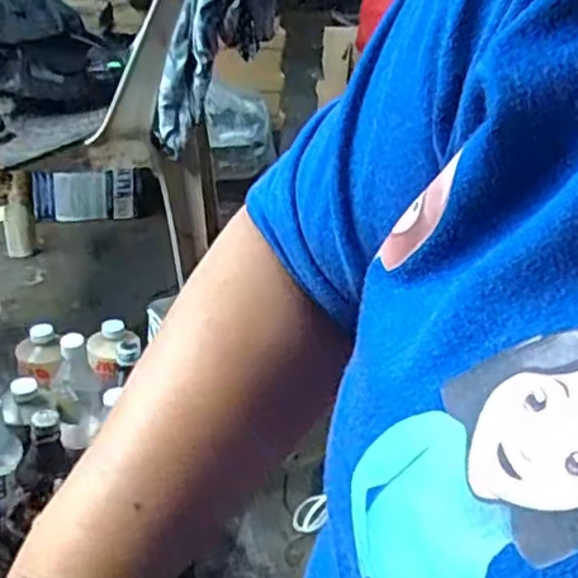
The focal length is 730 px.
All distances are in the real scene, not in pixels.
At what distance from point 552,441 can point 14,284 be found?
4.482ft

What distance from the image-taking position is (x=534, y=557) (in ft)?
0.470

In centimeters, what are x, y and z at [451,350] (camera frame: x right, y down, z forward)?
(3.8, 1.4, 17.1)

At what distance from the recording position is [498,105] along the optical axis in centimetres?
17.4

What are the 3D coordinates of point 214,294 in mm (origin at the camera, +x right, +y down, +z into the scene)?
(-33, 2, 323)

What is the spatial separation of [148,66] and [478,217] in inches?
32.89

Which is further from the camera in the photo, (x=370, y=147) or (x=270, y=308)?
(x=270, y=308)

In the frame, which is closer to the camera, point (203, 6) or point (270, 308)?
point (270, 308)

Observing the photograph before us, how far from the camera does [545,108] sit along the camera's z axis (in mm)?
173

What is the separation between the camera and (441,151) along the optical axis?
220 millimetres

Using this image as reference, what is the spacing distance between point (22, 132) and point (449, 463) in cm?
92.0

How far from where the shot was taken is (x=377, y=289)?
21.1cm

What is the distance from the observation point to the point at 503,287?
6.66 inches

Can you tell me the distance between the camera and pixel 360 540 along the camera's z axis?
179 mm

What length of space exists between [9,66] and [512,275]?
95.3cm

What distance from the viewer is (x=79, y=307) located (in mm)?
1342

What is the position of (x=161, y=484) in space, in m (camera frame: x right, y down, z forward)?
(-0.049, 0.075, 0.289)

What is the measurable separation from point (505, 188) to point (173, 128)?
35.72 inches

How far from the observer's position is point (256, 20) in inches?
39.70

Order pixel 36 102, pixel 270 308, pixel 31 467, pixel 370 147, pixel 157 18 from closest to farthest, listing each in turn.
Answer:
pixel 370 147, pixel 270 308, pixel 31 467, pixel 157 18, pixel 36 102

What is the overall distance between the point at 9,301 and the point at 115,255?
0.912 feet

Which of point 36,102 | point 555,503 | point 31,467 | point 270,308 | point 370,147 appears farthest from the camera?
point 36,102
